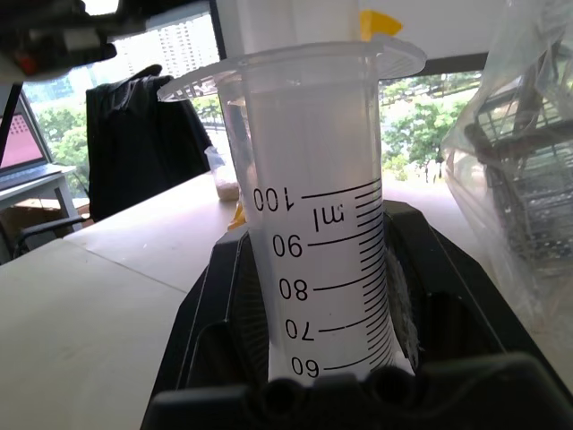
Seen from the camera, the spot at pixel (x=534, y=244) lies at a depth of 11 in.
The spot at pixel (x=512, y=227) lies at a distance from the spot at pixel (x=169, y=356) of about 12 in.
The spot at pixel (x=279, y=65) has a depth from the camera of 3 in.
A string stretched from the spot at pixel (x=254, y=271) to the spot at pixel (x=351, y=219) would measure 1 in.
How much farther the spot at pixel (x=512, y=227) is than the spot at pixel (x=282, y=103) from the camera: 9 in.
Ranking the spot at pixel (x=169, y=356) and the spot at pixel (x=254, y=271) by depth, the farther comes out as the spot at pixel (x=254, y=271).
